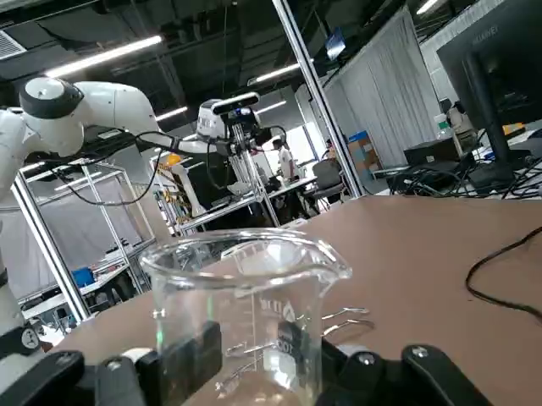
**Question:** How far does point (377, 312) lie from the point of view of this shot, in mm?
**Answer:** 445 millimetres

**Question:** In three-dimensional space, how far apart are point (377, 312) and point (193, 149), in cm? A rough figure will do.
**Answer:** 53 centimetres

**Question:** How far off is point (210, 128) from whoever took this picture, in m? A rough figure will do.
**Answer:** 0.75 metres

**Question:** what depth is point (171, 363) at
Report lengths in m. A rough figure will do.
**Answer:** 0.10 metres

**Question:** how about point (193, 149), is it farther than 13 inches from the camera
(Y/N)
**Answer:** Y

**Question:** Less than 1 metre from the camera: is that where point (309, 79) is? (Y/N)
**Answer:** N

